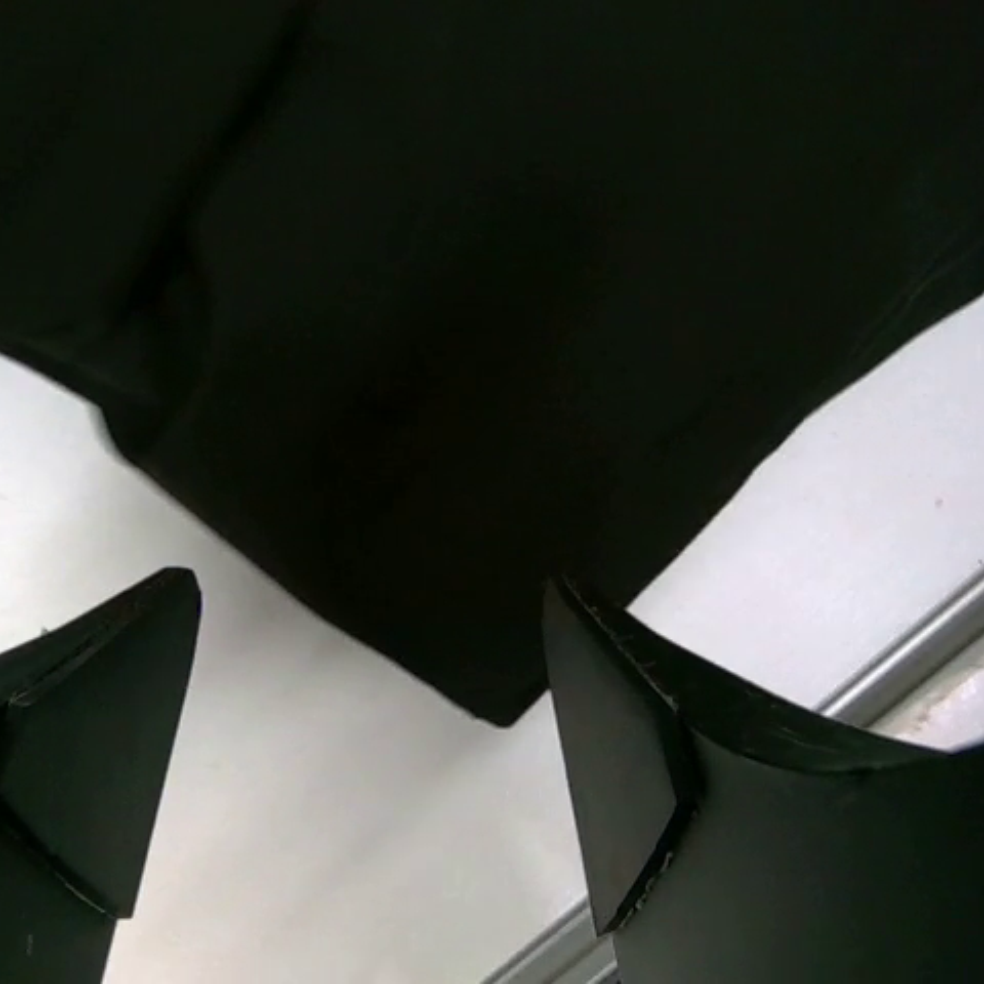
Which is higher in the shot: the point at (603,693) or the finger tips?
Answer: The finger tips
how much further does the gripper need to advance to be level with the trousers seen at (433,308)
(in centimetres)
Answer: About 8 cm
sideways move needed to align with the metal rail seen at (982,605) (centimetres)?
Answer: 21 cm to the right
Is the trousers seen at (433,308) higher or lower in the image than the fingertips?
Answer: Higher
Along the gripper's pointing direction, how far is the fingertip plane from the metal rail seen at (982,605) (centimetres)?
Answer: About 7 cm
